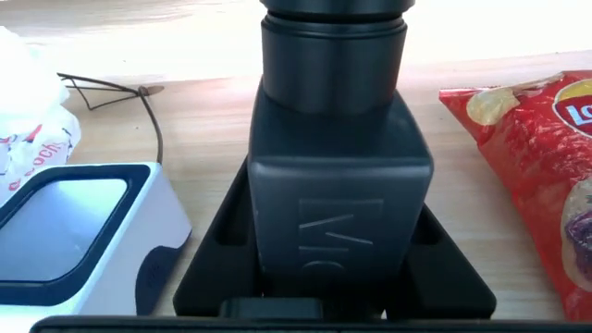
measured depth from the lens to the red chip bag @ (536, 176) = 0.183 meters
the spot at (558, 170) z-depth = 0.171 meters
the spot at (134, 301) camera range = 0.169 meters
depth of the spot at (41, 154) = 0.299 meters
